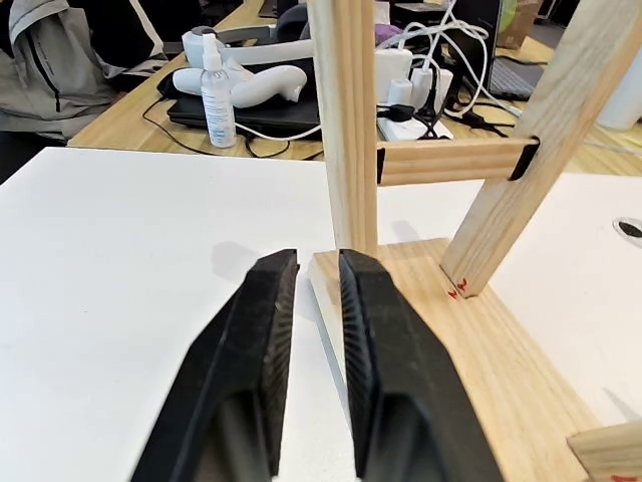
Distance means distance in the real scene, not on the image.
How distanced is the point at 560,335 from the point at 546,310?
25mm

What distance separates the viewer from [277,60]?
499mm

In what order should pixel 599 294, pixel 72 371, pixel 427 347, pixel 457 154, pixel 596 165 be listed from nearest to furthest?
pixel 427 347, pixel 457 154, pixel 72 371, pixel 599 294, pixel 596 165

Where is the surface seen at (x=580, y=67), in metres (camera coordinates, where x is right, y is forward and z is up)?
(0.131, 0.150, 0.090)

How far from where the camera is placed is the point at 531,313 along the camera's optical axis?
276 mm

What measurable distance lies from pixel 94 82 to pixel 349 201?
93.3cm

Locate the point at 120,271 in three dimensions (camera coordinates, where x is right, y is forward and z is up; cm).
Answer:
(-18.5, 28.5, -2.1)

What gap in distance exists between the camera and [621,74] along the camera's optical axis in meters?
0.143

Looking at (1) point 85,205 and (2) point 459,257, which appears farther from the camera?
(1) point 85,205

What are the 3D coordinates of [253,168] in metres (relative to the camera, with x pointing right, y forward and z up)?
(-0.091, 0.421, 0.112)

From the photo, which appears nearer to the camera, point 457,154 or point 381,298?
point 381,298

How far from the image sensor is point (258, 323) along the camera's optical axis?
0.064 meters

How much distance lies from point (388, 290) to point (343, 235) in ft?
0.322

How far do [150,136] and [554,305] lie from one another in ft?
1.866

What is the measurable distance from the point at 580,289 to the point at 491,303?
14.0 cm

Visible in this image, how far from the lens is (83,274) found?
0.919 ft

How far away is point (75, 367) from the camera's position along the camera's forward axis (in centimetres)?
22.2

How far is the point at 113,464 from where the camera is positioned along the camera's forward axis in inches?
7.22

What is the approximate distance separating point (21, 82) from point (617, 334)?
3.768 ft

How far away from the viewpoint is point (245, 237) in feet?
1.063

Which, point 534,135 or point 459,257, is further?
point 459,257

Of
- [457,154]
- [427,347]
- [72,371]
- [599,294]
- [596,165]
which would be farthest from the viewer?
[596,165]

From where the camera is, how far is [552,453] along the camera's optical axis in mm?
170
